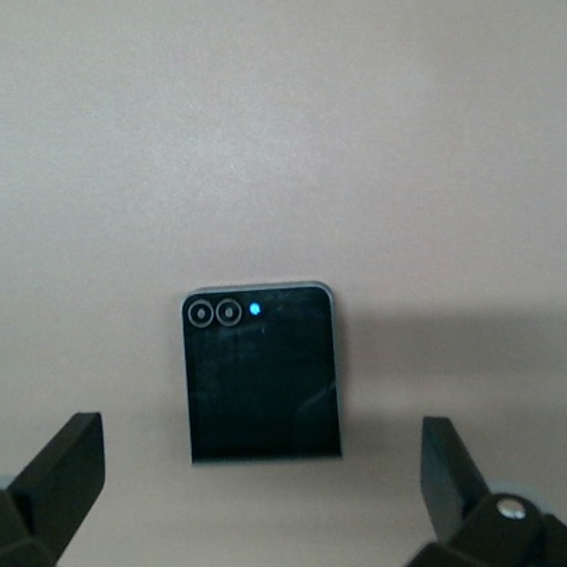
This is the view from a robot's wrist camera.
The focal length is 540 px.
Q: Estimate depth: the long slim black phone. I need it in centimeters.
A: 25.8 cm
